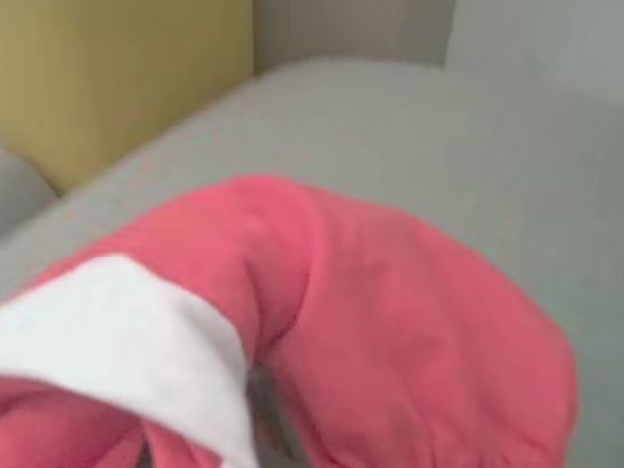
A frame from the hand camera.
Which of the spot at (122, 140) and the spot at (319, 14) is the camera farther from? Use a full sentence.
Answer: Checking the spot at (122, 140) against the spot at (319, 14), the farther from the camera turns out to be the spot at (319, 14).
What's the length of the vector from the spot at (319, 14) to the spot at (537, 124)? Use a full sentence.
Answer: Measured in 3D, the distance from the spot at (319, 14) to the spot at (537, 124) is 0.324 m.
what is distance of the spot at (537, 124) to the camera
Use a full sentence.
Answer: The scene depth at the spot at (537, 124) is 0.556 m.
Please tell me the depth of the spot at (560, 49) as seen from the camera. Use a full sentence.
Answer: The camera is separated from the spot at (560, 49) by 0.878 m.
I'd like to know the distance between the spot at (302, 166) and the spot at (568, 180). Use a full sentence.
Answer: Measured point to point, the spot at (302, 166) and the spot at (568, 180) are 0.203 m apart.
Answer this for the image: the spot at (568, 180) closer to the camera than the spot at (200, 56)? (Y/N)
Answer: Y.
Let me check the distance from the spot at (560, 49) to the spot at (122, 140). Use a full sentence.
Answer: Between the spot at (560, 49) and the spot at (122, 140), the distance is 0.627 m.
